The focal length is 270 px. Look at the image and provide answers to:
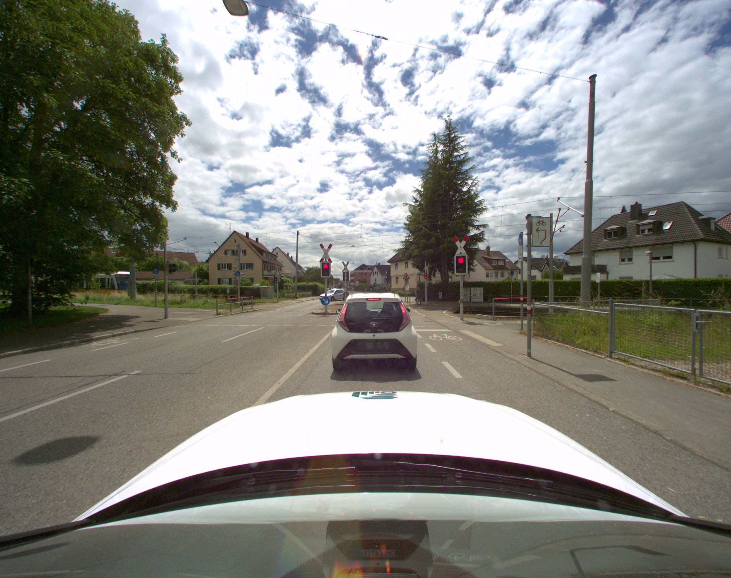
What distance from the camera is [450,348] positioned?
22.9 feet

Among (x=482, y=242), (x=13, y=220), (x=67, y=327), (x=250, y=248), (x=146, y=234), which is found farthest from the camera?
(x=250, y=248)

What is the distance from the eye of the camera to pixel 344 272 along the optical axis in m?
30.1

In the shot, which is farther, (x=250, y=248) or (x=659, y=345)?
(x=250, y=248)

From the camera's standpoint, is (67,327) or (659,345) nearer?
(659,345)

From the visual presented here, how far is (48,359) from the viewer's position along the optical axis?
20.9 ft

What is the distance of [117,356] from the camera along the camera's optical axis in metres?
6.54

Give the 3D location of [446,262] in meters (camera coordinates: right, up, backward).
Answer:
(7.80, 2.48, -28.10)

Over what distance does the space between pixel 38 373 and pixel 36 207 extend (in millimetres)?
6305

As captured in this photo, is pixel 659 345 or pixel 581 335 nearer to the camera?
pixel 659 345

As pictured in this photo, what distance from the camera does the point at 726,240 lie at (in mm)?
27269

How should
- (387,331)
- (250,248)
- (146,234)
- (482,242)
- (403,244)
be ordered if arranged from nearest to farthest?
(387,331)
(146,234)
(482,242)
(403,244)
(250,248)

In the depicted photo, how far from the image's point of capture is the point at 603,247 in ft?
108

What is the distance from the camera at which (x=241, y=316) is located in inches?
641

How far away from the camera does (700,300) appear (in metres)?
20.1

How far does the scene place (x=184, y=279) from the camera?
4620 centimetres

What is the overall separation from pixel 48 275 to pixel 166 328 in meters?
8.28

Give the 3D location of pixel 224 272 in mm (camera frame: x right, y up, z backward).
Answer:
(-28820, 2911, -53798)

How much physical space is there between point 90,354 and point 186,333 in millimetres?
3190

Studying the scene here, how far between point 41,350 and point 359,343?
9213 millimetres

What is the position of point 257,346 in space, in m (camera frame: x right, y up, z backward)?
(-3.07, -1.59, -7.41)

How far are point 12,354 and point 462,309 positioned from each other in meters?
22.9

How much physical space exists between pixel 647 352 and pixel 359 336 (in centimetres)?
588
